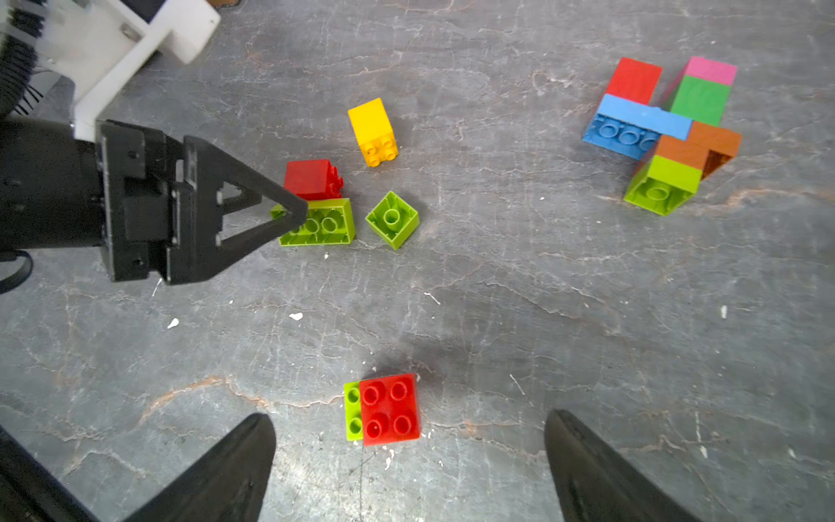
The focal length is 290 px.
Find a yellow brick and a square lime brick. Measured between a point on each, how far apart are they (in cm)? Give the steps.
Yellow brick: pixel (369, 120), depth ≈ 26.0 cm
Square lime brick: pixel (392, 220), depth ≈ 24.9 cm
Gap across the image ≈ 8.7 cm
Depth gap = 26.0 - 24.9 = 1.1 cm
Distance = sqrt(gap across the image^2 + depth gap^2) = sqrt(8.7^2 + 1.1^2) = 8.8 cm
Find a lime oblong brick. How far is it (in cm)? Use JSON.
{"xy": [352, 388], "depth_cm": 18.5}
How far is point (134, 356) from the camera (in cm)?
25.8
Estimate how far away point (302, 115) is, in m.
0.314
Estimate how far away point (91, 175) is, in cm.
13.7
